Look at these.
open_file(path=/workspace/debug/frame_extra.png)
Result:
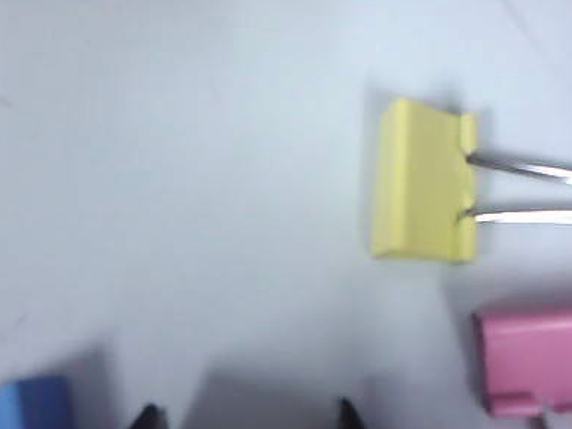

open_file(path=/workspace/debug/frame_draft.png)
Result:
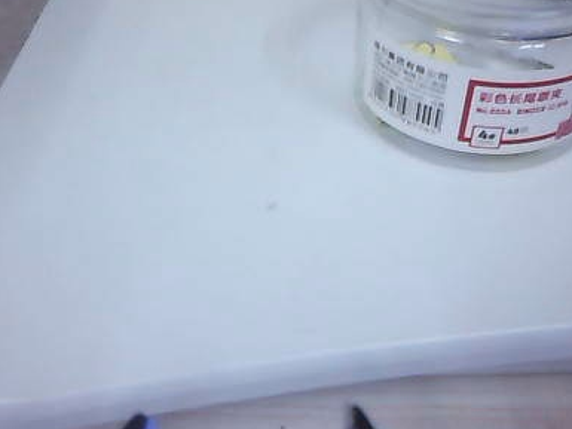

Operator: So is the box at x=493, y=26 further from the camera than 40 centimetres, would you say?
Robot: no
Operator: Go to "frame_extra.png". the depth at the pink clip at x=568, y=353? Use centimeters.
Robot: approx. 9.3 centimetres
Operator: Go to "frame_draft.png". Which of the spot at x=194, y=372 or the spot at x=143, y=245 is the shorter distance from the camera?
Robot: the spot at x=194, y=372
